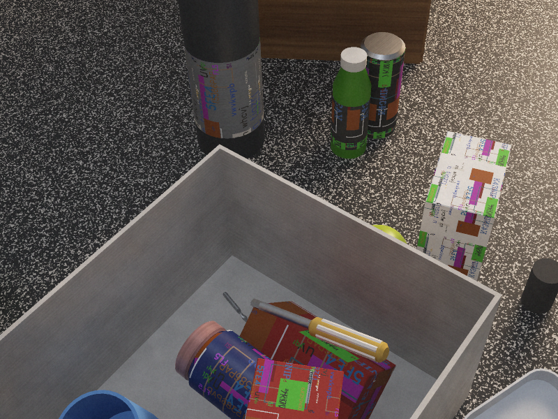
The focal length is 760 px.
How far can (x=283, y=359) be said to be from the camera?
677 mm

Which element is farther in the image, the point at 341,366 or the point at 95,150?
the point at 95,150

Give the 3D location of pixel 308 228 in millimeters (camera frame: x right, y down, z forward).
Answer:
(28, 18, 727)

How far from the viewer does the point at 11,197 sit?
36.75 inches

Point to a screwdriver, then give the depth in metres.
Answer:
[332,333], 0.631 metres

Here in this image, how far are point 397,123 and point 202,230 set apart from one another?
1.154ft

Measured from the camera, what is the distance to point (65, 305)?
2.126ft

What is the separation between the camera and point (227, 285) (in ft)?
2.739

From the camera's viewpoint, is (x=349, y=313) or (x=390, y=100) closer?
(x=349, y=313)

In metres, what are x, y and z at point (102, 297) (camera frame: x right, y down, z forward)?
(-0.160, 0.080, 0.688)

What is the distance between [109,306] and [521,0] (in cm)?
83.2

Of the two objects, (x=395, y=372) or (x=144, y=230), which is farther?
(x=395, y=372)

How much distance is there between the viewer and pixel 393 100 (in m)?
0.940

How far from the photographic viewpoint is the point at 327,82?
1065 mm

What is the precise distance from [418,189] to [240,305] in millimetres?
269

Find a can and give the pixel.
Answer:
[383,81]

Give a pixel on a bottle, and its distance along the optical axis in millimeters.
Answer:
(351, 105), 898 millimeters

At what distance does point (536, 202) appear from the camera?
2.982 ft

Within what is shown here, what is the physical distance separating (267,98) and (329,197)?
20.1 cm

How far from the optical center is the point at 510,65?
1082 millimetres
